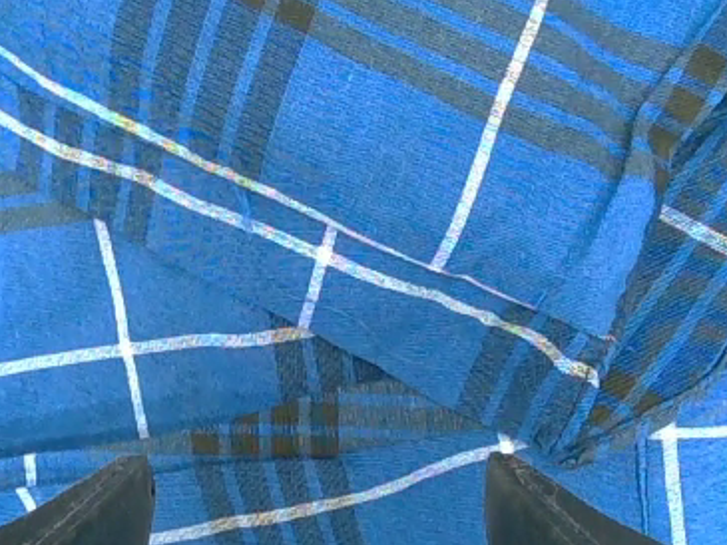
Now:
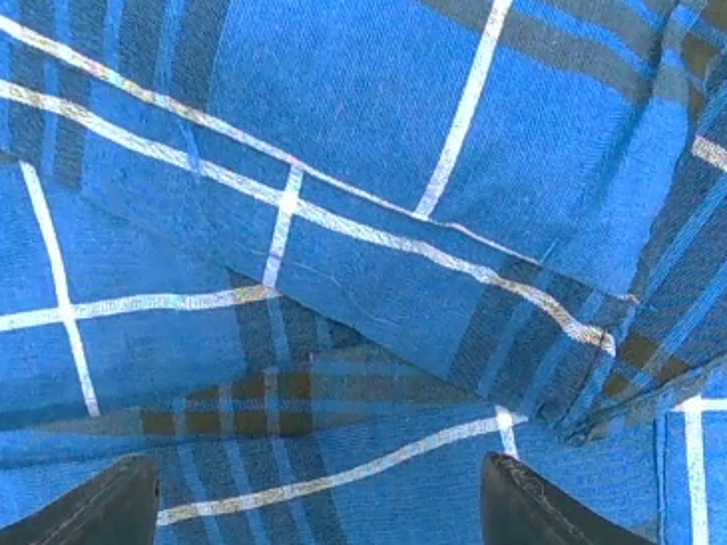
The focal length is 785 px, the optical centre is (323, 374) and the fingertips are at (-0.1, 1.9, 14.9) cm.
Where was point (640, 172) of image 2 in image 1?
[616, 234]
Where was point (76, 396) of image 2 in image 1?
[130, 422]
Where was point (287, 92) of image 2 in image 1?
[327, 166]
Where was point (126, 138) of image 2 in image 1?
[189, 201]
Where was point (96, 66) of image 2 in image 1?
[169, 142]
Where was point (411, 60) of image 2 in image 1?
[429, 143]
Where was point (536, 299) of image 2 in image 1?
[532, 339]
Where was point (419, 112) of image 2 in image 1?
[434, 184]
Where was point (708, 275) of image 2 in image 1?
[677, 321]
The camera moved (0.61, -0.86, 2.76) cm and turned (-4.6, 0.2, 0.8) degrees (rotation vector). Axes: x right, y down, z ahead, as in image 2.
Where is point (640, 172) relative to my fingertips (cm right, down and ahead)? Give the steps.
Same point in image 1: (616, 234)
Lens distortion: small
Without the rotation = (616, 234) rotated by (4.6, -0.2, -0.8) degrees = (616, 164)
Parallax in x = 616 - 640 = -24 px
Pixels from centre = 616 - 323 = 293 px
Depth = (focal length * move right - pixels from centre * move ahead) / parallax = (785 * 0.61 - 293 * 2.76) / (-24) = (478.85 - 808.68) / (-24) = -329.83 / (-24) = 13.7 cm
Right of the camera = (x - centre x) * depth / focal length = (640 - 323) * 13.7 / 785 = 5.5 cm
Down from the camera = (y - centre y) * depth / focal length = (172 - 374) * 13.7 / 785 = -3.5 cm
From the fingertips = (right, down, depth) - fingertips = (5.5, -3.5, 13.7) - (-0.1, 1.9, 14.9) = (5.6, -5.4, -1.2) cm
Between the fingers? no
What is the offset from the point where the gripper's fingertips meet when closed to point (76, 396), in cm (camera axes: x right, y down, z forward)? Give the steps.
Same point in image 1: (130, 422)
Lens distortion: small
Without the rotation = (130, 422) rotated by (4.6, -0.2, -0.8) degrees = (128, 362)
Parallax in x = 128 - 76 = 52 px
Pixels from centre = 128 - 323 = -195 px
Depth = (focal length * move right - pixels from centre * move ahead) / parallax = (785 * 0.61 - (-195) * 2.76) / 52 = (478.85 - (-538.2)) / 52 = 1017.05 / 52 = 19.6 cm
Right of the camera = (x - centre x) * depth / focal length = (76 - 323) * 19.6 / 785 = -6.2 cm
Down from the camera = (y - centre y) * depth / focal length = (396 - 374) * 19.6 / 785 = 0.5 cm
From the fingertips = (right, down, depth) - fingertips = (-6.2, 0.5, 19.6) - (-0.1, 1.9, 14.9) = (-6.1, -1.4, 4.7) cm
Between the fingers? no
